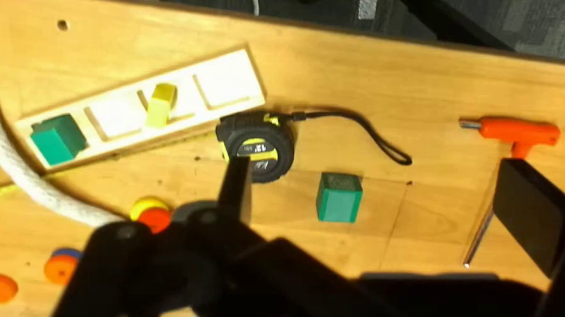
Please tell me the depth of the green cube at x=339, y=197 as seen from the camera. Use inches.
Approximately 17.0 in
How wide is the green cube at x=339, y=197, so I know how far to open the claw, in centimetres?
Approximately 4.1 cm
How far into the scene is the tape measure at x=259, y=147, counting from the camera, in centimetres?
Approximately 39.6 cm
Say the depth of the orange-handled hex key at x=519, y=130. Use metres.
Approximately 0.419 m
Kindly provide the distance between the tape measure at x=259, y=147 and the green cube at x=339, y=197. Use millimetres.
Approximately 96 mm
